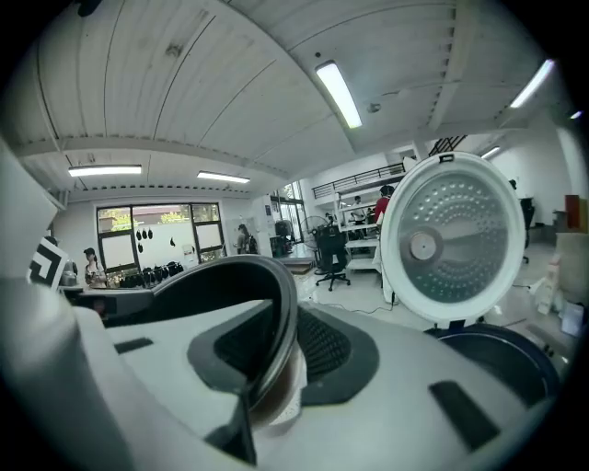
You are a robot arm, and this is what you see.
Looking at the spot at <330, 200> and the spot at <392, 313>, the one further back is the spot at <330, 200>.
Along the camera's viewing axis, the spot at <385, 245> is 19 cm out.
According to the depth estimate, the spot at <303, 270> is 346 cm from the camera.
